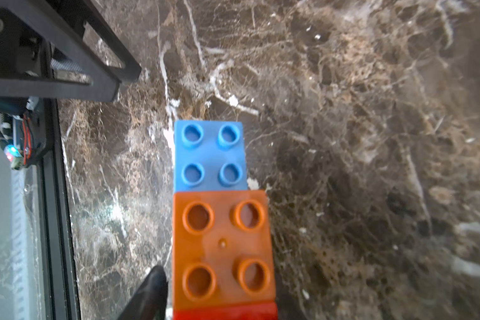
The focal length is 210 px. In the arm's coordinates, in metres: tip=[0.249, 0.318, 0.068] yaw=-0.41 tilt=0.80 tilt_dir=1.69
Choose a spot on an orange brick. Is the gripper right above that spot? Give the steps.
Orange brick: at (222, 245)
Where the gripper would land: (250, 250)
Gap right in the image ≈ 0.019 m (as if seen from straight overhead; perspective puts the point's pixel left of the landing spot)
Gap up in the image ≈ 0.018 m
Image right, in the arm's axes = (cos(yaw), sin(yaw)) = (cos(-0.41), sin(-0.41)) = (0.917, -0.399)
Image up, in the arm's axes = (-sin(yaw), cos(yaw)) = (0.399, 0.917)
Move = gap right × image right + gap up × image up = 0.019 × (0.917, -0.399) + 0.018 × (0.399, 0.917) = (0.025, 0.009) m
Target = tip + move = (0.249, 0.318) + (0.025, 0.009) = (0.274, 0.327) m
Distance to move = √(0.025² + 0.009²) = 0.027 m
Lined up (within 0.02 m)? 0.027 ≥ 0.02, so no
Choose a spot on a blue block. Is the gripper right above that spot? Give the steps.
Blue block: at (209, 143)
Where the gripper would land: (250, 250)
Gap right in the image ≈ 0.008 m (as if seen from straight overhead; perspective puts the point's pixel left of the landing spot)
Gap up in the image ≈ 0.052 m
Image right, in the arm's axes = (cos(yaw), sin(yaw)) = (cos(-0.41), sin(-0.41)) = (0.917, -0.399)
Image up, in the arm's axes = (-sin(yaw), cos(yaw)) = (0.399, 0.917)
Move = gap right × image right + gap up × image up = 0.008 × (0.917, -0.399) + 0.052 × (0.399, 0.917) = (0.028, 0.044) m
Target = tip + move = (0.249, 0.318) + (0.028, 0.044) = (0.277, 0.362) m
Distance to move = √(0.028² + 0.044²) = 0.052 m
Lined up (within 0.02 m)? 0.052 ≥ 0.02, so no
